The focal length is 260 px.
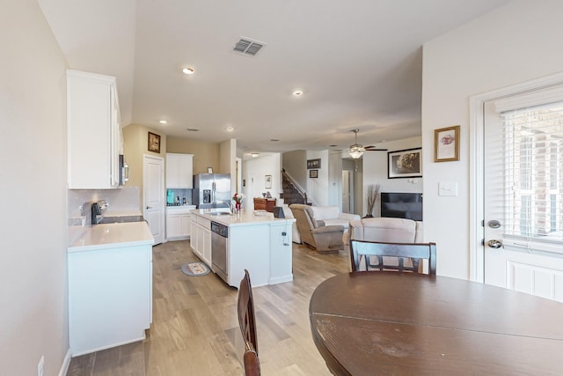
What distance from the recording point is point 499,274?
6.52ft

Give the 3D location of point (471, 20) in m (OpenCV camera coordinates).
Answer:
(1.51, -1.33, 2.08)

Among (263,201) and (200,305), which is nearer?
(200,305)

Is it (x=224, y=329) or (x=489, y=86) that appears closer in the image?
(x=489, y=86)

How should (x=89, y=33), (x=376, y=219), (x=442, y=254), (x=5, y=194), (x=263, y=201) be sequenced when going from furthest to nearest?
(x=263, y=201), (x=376, y=219), (x=442, y=254), (x=89, y=33), (x=5, y=194)

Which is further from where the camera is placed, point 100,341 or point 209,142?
point 209,142

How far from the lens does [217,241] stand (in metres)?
3.79

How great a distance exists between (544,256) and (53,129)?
339cm

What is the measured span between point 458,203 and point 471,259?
0.45 meters

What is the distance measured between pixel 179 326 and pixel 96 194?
9.18 ft

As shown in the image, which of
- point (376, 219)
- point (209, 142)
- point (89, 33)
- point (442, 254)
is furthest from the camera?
point (209, 142)

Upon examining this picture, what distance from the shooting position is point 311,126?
5.70 m

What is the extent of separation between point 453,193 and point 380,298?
1.45 m

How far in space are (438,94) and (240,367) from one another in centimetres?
277

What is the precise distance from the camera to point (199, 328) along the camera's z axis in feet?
8.28

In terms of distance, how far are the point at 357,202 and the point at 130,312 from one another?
10065mm

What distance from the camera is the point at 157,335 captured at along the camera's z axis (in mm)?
2400

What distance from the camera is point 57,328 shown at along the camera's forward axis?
176 cm

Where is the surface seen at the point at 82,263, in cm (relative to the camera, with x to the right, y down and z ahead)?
(-160, 61, 211)

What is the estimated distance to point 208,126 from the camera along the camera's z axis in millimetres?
5633

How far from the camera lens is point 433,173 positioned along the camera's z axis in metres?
2.36

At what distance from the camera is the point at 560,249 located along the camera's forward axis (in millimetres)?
1713

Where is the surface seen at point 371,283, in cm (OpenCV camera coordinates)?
(49, 52, 143)
